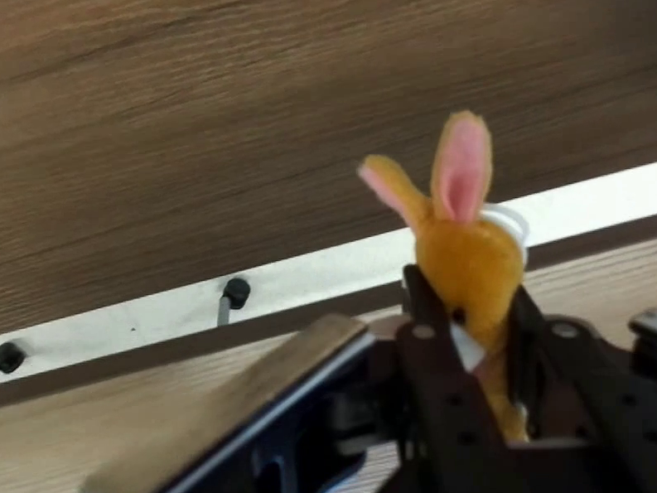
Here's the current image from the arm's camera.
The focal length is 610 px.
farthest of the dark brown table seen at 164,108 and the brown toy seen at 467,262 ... The dark brown table
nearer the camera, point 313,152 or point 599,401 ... Point 599,401
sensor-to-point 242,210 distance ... 373 mm
